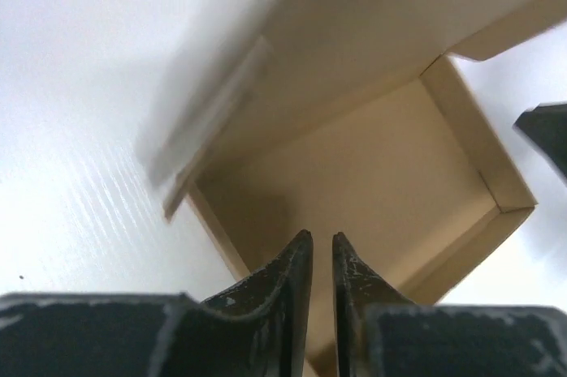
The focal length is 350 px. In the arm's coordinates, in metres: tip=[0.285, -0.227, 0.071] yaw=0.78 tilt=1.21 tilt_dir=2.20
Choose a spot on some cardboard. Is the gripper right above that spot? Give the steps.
Cardboard: at (359, 153)
Spot straight below the gripper: (285, 255)
Offset right in the image ≈ 0.046 m
Offset up in the image ≈ 0.071 m
Image right, in the arm's axes = (cos(yaw), sin(yaw)) = (cos(0.78), sin(0.78)) = (0.711, 0.703)
Image up, in the arm's axes = (-sin(yaw), cos(yaw)) = (-0.703, 0.711)
Move = offset right × image right + offset up × image up = 0.046 × (0.711, 0.703) + 0.071 × (-0.703, 0.711) = (-0.017, 0.083) m
Target = tip + move = (0.285, -0.227) + (-0.017, 0.083) = (0.268, -0.144) m
Distance to move = √((-0.017)² + 0.083²) = 0.085 m
Lined up (within 0.02 m)? 0.085 ≥ 0.02, so no
